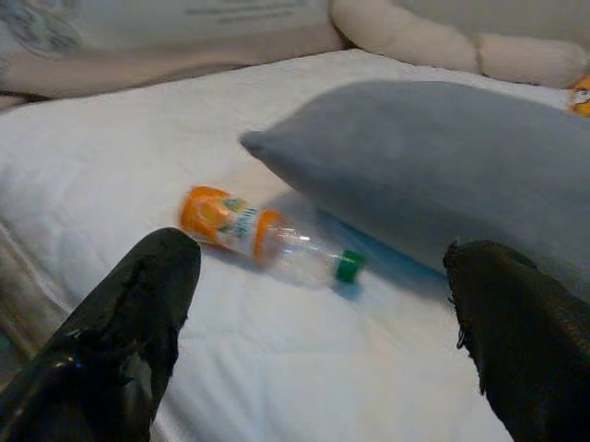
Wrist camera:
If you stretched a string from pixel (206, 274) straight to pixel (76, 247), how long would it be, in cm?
About 16.5 centimeters.
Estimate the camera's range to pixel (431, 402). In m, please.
Around 0.265 meters.
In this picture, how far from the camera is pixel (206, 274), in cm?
The depth is 35.9 centimeters.
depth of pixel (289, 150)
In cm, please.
Roughly 34.9 centimeters.
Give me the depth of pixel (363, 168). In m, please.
The depth is 0.311 meters.
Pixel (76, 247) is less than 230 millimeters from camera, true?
No.
